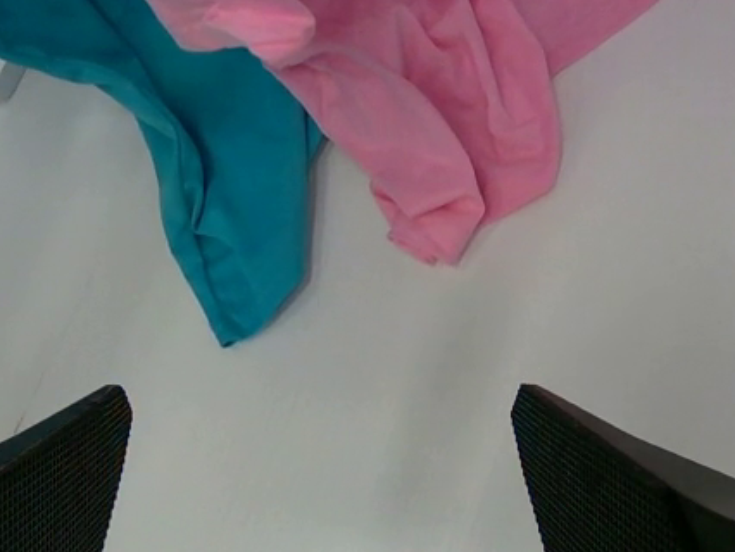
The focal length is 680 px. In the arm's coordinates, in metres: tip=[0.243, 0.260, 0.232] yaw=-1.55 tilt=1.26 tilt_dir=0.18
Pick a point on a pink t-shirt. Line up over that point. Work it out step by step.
Pink t-shirt: pixel (418, 18)
Going straight down, the gripper lands at: (515, 486)
Gap right in the picture ≈ -0.017 m
Gap up in the picture ≈ 0.247 m
Picture right, in the arm's axes = (cos(yaw), sin(yaw)) = (cos(-1.55), sin(-1.55)) = (0.021, -1.000)
Picture up, in the arm's axes = (-sin(yaw), cos(yaw)) = (1.000, 0.021)
Move = gap right × picture right + gap up × picture up = -0.017 × (0.021, -1.000) + 0.247 × (1.000, 0.021) = (0.247, 0.022) m
Target = tip + move = (0.243, 0.260) + (0.247, 0.022) = (0.490, 0.282) m
Length of the move = √(0.247² + 0.022²) = 0.248 m
Lined up before the move (within 0.02 m)? 0.248 ≥ 0.02, so no
